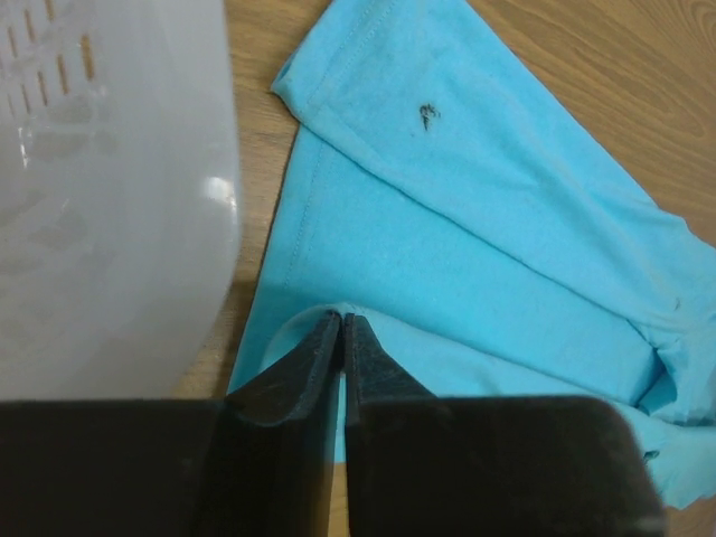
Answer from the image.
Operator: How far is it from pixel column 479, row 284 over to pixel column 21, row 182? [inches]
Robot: I'd say 8.1 inches.
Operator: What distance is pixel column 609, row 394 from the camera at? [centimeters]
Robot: The depth is 35.5 centimeters.
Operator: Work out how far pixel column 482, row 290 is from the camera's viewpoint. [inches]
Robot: Maybe 9.7 inches.
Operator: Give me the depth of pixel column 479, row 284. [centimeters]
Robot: 24.4 centimeters or so.
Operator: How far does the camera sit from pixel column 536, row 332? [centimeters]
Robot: Its depth is about 28.3 centimeters.
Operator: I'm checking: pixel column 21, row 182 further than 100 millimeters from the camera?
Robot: Yes.
